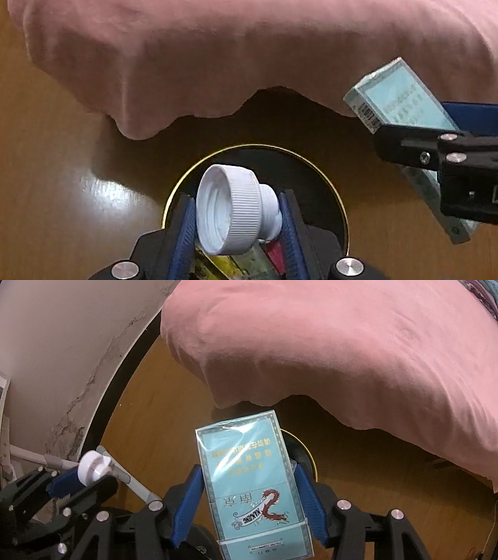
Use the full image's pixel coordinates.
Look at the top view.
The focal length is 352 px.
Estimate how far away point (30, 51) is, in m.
0.410
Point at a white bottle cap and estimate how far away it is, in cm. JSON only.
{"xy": [234, 213], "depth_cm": 10.7}
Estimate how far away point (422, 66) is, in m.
0.420
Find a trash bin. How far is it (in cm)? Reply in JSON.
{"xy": [334, 200], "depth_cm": 44.8}
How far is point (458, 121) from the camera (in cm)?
17.6
